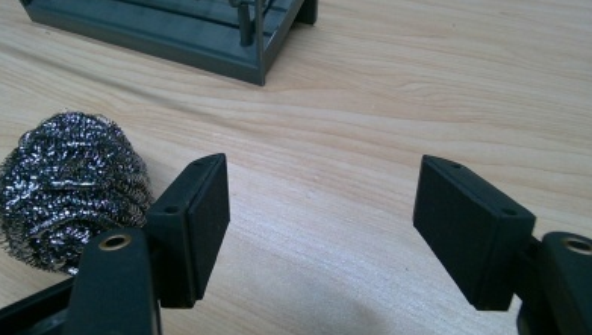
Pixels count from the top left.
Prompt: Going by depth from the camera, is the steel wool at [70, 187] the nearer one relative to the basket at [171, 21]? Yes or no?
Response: Yes.

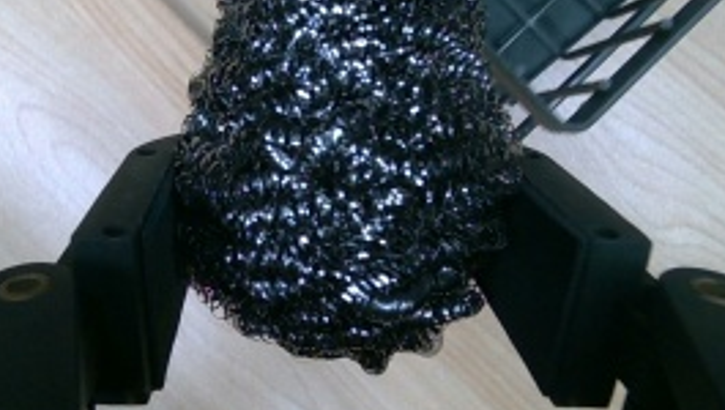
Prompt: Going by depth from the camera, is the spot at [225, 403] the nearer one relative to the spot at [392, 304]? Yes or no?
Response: No.

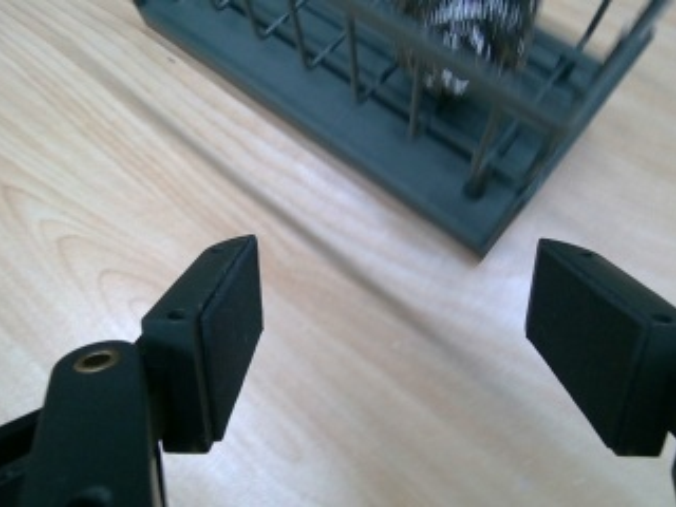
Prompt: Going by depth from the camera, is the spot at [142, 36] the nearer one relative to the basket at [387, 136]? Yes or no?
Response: No.

